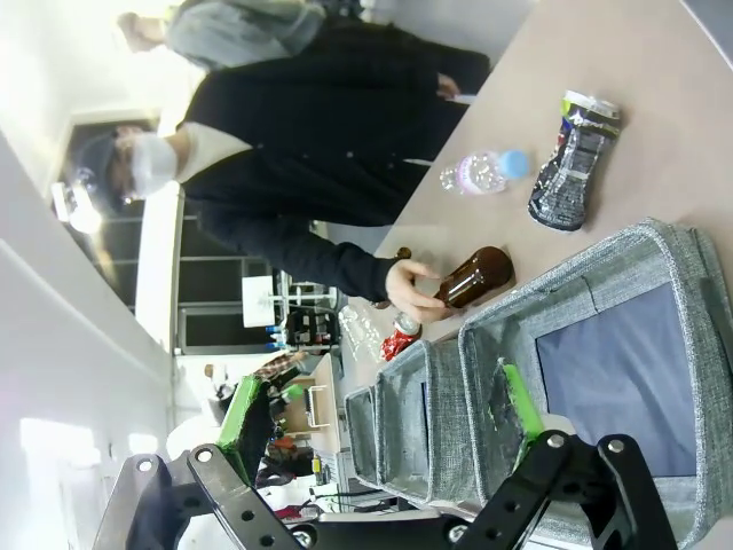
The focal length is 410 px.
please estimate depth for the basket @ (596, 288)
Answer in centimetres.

Approximately 34.6 cm

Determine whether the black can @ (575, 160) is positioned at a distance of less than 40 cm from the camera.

Yes

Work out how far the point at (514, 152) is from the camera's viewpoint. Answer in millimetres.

Approximately 433 mm

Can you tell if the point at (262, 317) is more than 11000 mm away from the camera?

No

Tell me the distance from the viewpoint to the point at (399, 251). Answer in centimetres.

Approximately 81.8 cm

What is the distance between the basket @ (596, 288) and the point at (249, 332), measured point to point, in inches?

Approximately 211.2 in

